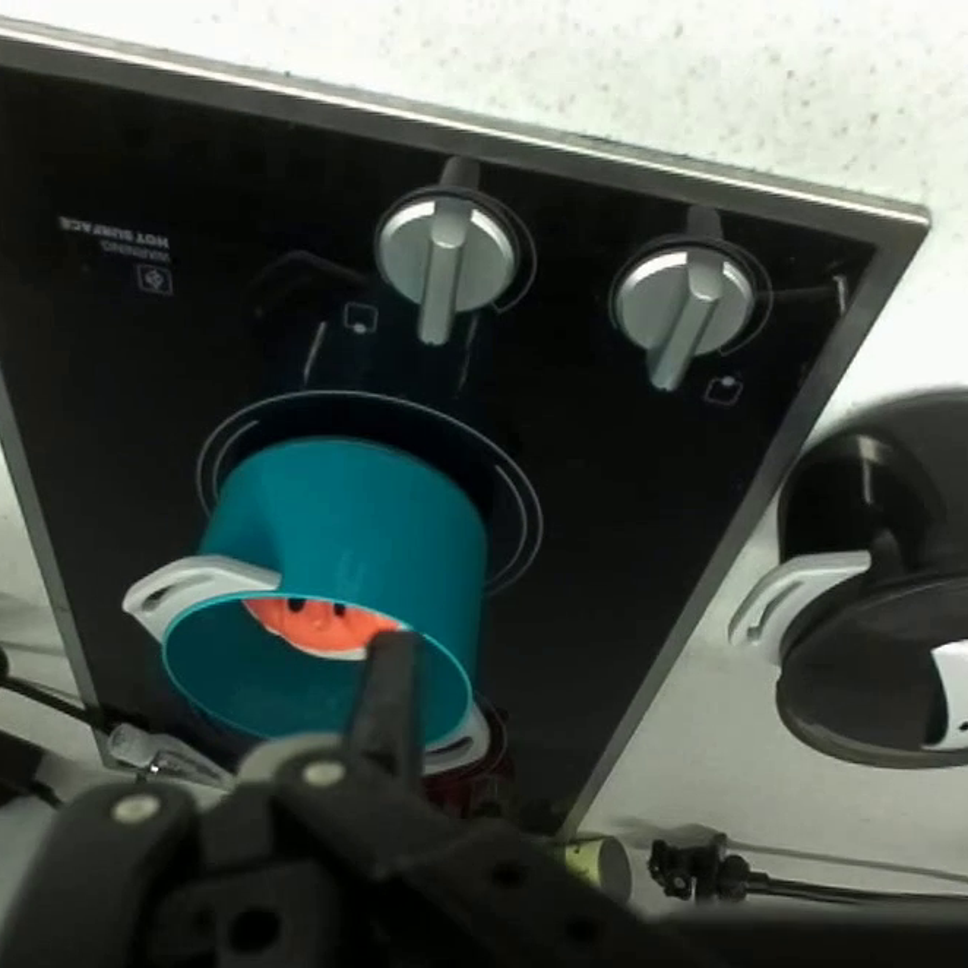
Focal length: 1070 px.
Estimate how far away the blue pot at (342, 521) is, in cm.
39.1
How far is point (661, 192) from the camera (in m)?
0.310
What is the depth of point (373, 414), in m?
0.400
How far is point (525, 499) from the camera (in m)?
0.432
